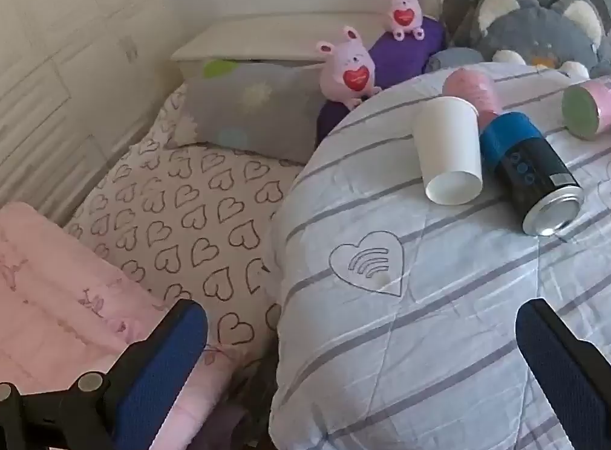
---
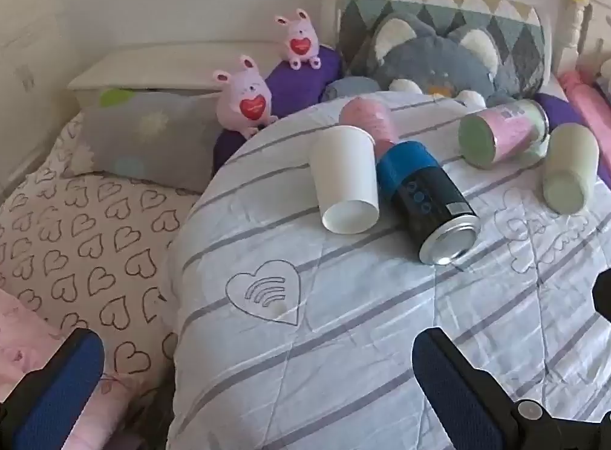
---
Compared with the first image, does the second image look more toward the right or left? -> right
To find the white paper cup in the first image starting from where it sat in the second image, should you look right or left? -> right
